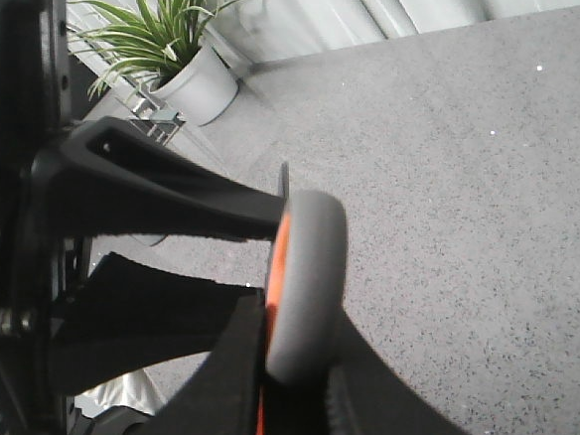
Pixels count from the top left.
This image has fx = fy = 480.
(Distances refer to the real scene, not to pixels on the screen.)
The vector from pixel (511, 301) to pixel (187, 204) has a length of 33.1 cm.
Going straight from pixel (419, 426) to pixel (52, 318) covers 12.7 cm.
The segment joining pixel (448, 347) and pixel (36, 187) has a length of 35.1 cm.
